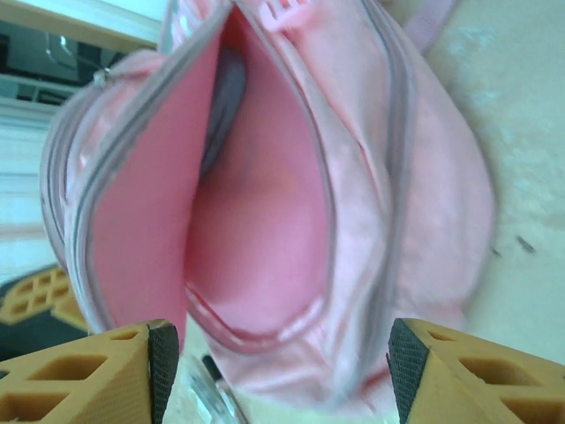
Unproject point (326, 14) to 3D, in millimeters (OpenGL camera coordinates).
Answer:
(25, 107, -189)

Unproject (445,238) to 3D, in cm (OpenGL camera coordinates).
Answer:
(9.4, -1.6, -19.7)

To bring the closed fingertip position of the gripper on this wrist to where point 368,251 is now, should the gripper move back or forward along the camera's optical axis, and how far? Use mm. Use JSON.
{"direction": "forward", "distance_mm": 86}

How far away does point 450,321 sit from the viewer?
0.692 feet

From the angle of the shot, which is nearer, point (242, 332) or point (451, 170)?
point (451, 170)

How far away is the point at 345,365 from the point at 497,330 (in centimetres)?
9.9

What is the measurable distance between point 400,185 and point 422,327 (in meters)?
0.118

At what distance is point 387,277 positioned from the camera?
191 mm

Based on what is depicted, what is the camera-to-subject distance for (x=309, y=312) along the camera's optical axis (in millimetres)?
234

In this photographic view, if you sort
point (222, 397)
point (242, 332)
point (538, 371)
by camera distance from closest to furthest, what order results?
point (538, 371) → point (242, 332) → point (222, 397)

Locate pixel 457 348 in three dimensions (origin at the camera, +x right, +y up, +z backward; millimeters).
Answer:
(37, -29, -73)

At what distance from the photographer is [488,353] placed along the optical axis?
0.232 ft

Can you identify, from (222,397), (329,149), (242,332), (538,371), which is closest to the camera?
(538,371)

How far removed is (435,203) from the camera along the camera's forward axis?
19.4 cm

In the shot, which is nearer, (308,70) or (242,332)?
(308,70)

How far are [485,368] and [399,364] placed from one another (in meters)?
0.021

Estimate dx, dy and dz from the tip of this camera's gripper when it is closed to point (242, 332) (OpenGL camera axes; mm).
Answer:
(-34, -72, -207)

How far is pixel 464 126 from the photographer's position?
0.661 feet

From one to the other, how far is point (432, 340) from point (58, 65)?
122.31 inches

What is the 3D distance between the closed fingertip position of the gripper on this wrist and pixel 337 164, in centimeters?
10.7

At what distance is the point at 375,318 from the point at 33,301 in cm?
20.9

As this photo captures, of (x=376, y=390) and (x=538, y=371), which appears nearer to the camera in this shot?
(x=538, y=371)

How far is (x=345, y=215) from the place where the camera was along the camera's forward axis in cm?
18.3

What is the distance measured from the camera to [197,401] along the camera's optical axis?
0.469m

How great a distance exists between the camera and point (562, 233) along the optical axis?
19.0cm

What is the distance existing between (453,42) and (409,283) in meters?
0.163

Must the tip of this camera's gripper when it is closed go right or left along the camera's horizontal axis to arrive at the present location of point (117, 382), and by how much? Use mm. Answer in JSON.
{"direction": "left", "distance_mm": 31}
